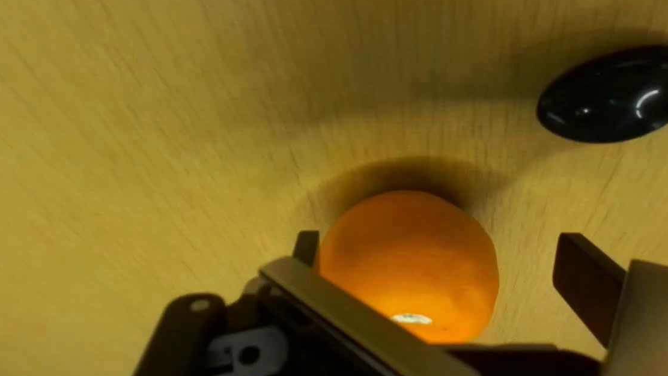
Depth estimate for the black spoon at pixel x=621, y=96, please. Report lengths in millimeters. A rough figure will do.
130 mm

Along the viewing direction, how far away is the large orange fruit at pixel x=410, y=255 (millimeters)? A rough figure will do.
154 mm

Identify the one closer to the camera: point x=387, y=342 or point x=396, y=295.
point x=387, y=342

